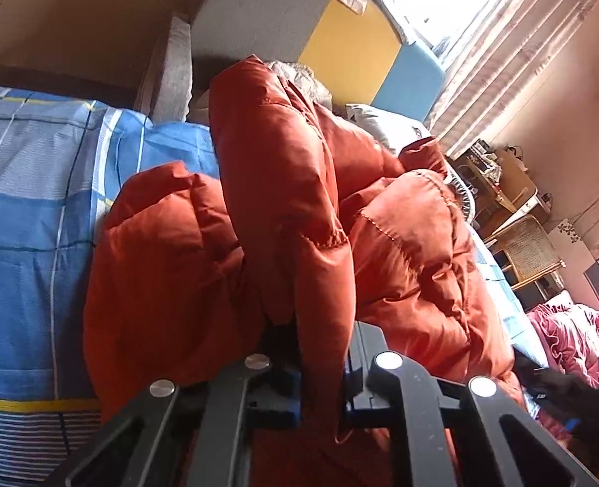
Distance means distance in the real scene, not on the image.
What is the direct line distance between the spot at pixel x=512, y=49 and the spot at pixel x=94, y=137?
1.802 m or so.
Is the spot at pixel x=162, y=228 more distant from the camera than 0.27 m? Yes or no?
no
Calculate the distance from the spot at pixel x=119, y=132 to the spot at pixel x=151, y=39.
Roughly 0.959 m.
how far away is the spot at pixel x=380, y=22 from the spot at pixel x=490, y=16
0.656 m
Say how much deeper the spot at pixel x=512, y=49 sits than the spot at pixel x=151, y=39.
0.203 m farther.
